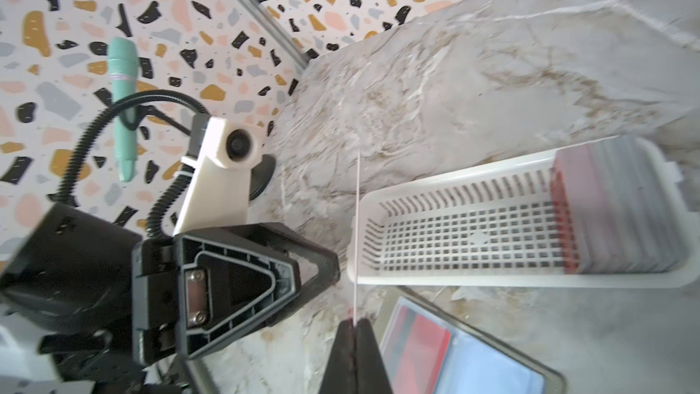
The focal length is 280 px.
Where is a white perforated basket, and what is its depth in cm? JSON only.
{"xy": [459, 228], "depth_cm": 30.0}
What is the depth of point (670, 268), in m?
0.16
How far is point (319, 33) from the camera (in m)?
0.77
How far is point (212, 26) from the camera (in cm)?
71.7
